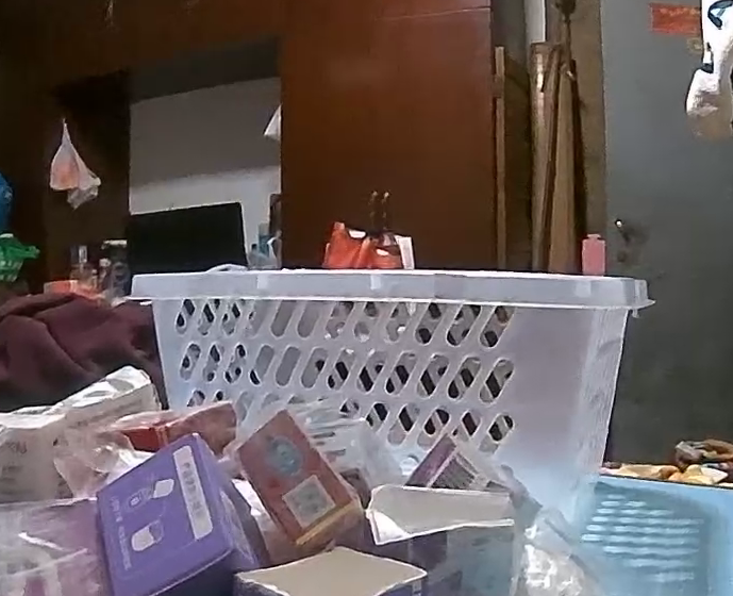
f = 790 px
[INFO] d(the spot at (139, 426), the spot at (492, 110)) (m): 2.42
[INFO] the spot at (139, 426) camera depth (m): 0.33
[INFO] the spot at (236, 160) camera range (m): 3.50
